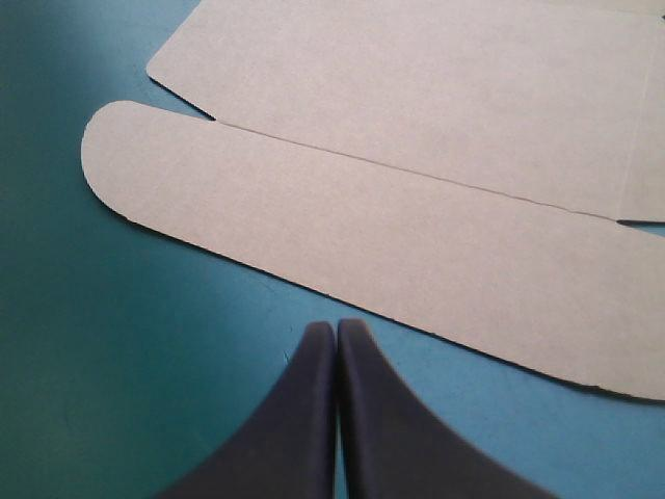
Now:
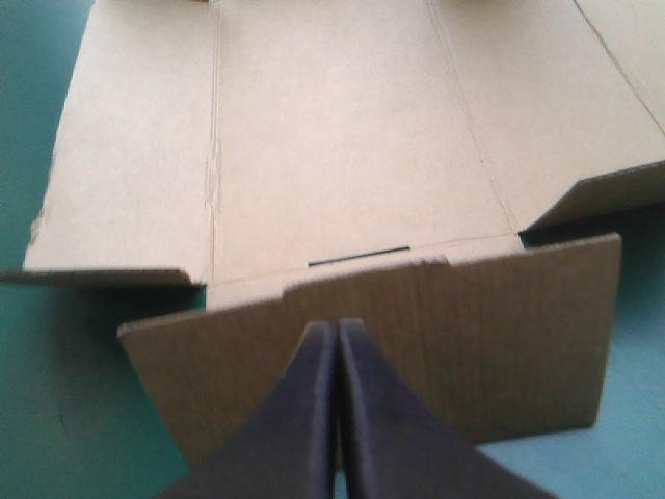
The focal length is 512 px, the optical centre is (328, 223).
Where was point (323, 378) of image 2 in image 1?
on the gripper
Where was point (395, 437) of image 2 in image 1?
on the gripper
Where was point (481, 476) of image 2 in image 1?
on the gripper
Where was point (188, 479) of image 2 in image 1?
on the gripper
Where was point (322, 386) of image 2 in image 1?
on the gripper
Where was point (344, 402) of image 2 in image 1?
on the gripper
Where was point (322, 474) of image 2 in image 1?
on the gripper
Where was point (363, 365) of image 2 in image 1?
on the gripper
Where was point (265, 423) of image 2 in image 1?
on the gripper
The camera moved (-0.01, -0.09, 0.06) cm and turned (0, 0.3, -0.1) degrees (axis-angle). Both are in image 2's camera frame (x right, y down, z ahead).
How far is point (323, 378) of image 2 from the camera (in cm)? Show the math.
Match in image 1: it moves with the camera, so can't triangulate
Estimated depth ≈ 9.0 cm
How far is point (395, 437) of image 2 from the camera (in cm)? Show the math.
Match in image 1: it moves with the camera, so can't triangulate
Estimated depth ≈ 7.2 cm
